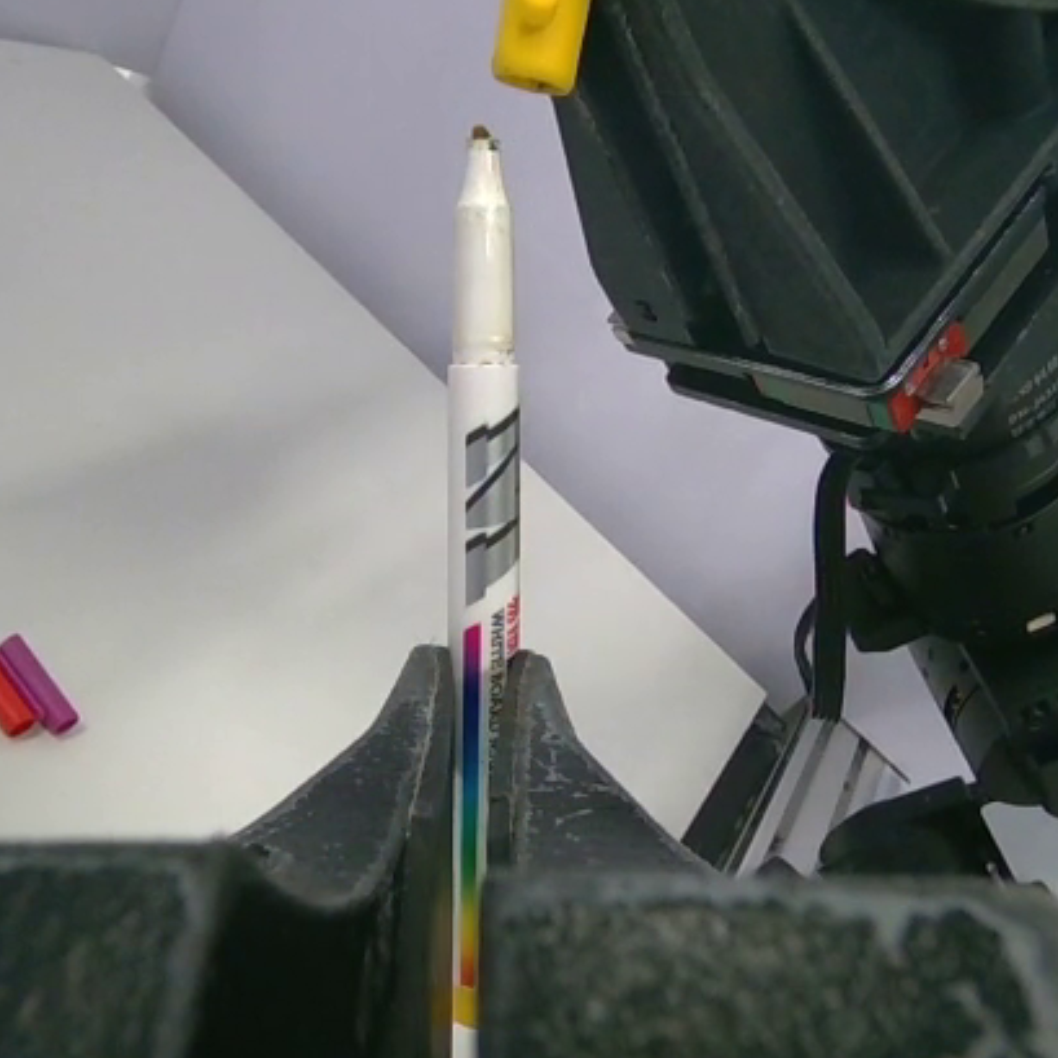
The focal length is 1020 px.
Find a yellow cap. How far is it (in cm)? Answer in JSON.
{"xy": [544, 3], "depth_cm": 12.2}
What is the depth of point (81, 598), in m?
0.418
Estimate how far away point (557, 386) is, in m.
0.734
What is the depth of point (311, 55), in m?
0.748
